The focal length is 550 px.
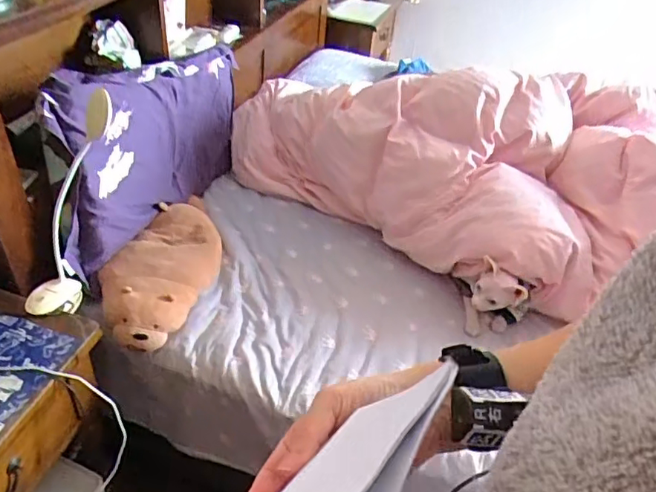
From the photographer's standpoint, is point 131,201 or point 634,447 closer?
point 634,447

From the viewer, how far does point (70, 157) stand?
1011 mm

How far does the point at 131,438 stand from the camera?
121.4 cm

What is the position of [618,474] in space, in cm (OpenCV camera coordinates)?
(10.0, 7.9, 19.6)

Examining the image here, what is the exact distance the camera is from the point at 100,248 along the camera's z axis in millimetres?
1132

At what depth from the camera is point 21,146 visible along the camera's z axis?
1.044 metres

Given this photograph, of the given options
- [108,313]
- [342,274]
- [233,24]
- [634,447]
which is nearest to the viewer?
[634,447]

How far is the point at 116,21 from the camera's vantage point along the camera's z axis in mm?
1225

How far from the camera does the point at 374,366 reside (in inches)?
44.74

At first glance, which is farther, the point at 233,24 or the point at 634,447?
the point at 233,24

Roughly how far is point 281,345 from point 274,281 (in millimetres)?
188

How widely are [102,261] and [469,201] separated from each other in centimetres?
81.7

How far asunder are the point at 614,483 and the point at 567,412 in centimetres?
4.2

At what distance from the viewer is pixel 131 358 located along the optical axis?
108.5 centimetres

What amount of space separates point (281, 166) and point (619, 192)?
2.610ft

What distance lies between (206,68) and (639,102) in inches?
40.44

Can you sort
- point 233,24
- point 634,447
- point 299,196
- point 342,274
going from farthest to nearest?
point 233,24, point 299,196, point 342,274, point 634,447

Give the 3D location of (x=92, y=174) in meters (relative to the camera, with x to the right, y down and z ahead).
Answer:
(-0.454, -0.138, 1.039)

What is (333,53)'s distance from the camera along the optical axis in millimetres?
2220

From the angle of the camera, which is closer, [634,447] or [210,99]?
[634,447]

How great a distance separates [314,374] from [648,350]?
0.910 metres

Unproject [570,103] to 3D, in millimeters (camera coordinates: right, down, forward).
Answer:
(594, -349, 1386)

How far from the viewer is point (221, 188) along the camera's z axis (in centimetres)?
146.2
